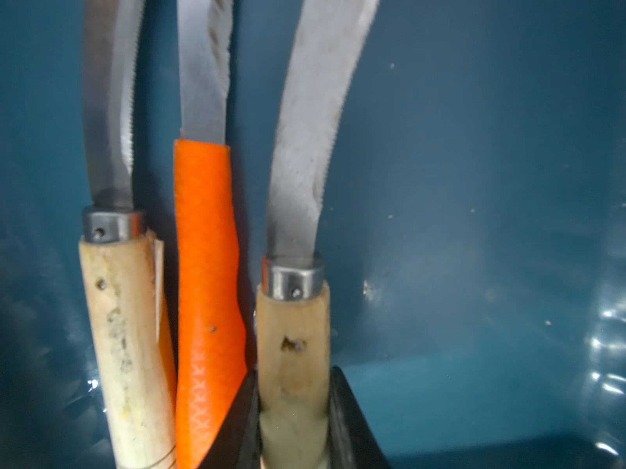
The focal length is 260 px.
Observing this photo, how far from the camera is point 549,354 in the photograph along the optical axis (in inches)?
4.20

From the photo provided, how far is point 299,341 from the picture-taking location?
0.217 feet

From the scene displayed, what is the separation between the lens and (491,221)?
9.2 cm

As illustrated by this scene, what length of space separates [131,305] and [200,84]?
6.4 centimetres

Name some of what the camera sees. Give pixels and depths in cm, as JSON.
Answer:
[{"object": "wood-handled sickle", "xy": [292, 321], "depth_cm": 6.5}]

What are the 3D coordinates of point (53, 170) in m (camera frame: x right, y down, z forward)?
(-0.084, -0.019, 0.079)

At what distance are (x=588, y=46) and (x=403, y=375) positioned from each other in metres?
0.113

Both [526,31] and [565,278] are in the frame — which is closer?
[526,31]

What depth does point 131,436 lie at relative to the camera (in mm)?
82

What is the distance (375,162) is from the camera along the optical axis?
8.5cm

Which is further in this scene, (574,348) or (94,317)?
(574,348)

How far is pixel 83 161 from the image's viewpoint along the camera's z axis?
79mm

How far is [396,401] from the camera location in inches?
4.34

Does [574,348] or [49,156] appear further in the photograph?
[574,348]

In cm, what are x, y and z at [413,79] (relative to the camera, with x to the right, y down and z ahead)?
(2.9, -4.3, 8.0)

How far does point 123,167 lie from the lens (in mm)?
74

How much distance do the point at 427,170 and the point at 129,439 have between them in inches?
5.02

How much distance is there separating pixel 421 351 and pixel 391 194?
0.059 metres
